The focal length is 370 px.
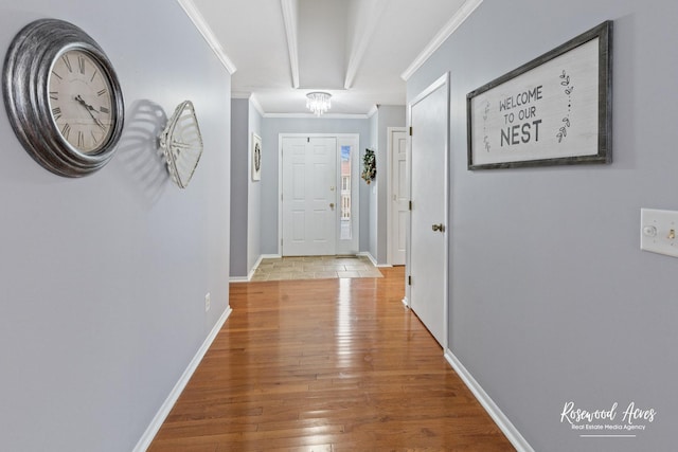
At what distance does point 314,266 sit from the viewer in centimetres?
563

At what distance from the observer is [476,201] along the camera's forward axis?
7.20ft

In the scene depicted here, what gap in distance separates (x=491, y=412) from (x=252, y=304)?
101 inches

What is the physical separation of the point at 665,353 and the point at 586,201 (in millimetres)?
525

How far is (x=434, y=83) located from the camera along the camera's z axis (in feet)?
9.42

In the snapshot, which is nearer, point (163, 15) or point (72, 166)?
point (72, 166)

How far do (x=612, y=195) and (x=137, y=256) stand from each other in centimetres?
186

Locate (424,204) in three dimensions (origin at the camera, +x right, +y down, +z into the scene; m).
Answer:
(0.74, -0.18, 3.20)

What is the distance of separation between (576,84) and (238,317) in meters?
3.10

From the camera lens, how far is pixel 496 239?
1954 mm

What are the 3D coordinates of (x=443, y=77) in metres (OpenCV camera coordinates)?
(0.76, -1.07, 2.67)

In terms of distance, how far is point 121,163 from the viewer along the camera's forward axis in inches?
60.2

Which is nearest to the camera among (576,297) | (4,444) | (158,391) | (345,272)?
(4,444)

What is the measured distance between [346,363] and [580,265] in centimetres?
168

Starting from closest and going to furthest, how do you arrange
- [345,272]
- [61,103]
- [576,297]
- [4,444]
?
[4,444], [61,103], [576,297], [345,272]

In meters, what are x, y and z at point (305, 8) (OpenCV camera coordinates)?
(-0.34, -2.22, 3.78)

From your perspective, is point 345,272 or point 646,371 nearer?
point 646,371

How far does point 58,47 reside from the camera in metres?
1.08

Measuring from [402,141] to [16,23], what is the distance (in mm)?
4887

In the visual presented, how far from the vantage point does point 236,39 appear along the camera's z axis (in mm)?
2895

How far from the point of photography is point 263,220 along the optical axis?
20.2ft

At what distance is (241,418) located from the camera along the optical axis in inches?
76.6
